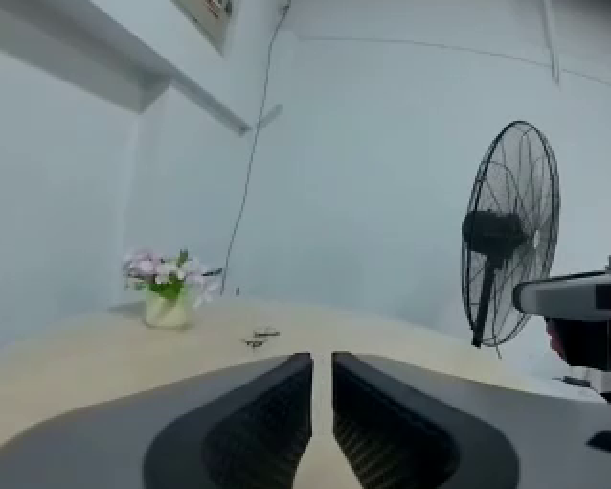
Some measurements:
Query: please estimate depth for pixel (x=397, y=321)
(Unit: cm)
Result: 84.3 cm
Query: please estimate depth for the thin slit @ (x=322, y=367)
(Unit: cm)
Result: 54.4 cm
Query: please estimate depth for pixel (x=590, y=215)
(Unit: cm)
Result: 128.2 cm
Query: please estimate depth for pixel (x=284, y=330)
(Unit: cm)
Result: 71.5 cm
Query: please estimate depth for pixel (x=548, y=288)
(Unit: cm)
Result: 18.5 cm
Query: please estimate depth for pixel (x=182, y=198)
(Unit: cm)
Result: 114.3 cm
